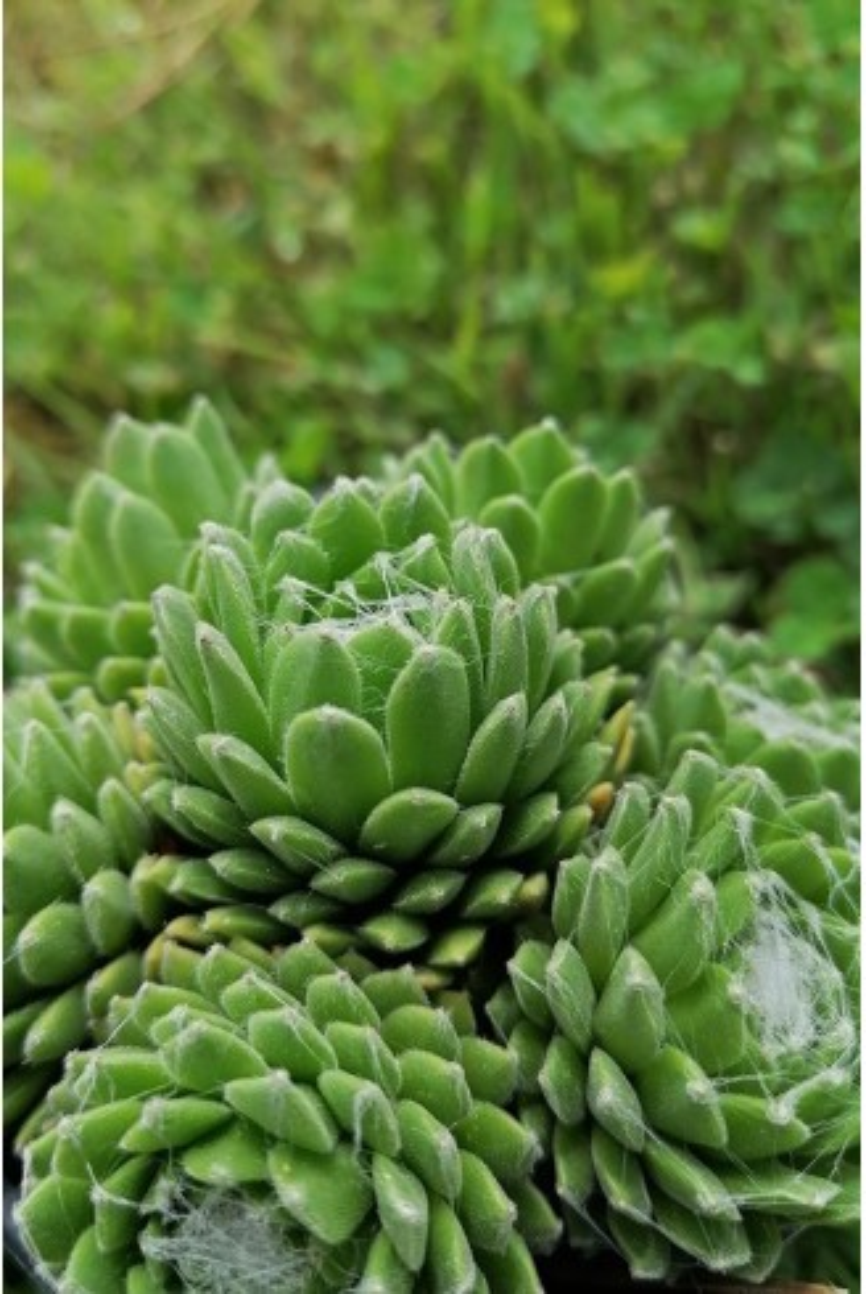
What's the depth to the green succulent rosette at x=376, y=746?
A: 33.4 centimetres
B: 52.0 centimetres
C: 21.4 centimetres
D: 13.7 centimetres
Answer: C
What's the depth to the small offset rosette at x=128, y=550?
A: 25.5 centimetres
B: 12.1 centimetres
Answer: A
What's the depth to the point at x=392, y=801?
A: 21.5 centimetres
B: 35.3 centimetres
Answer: A
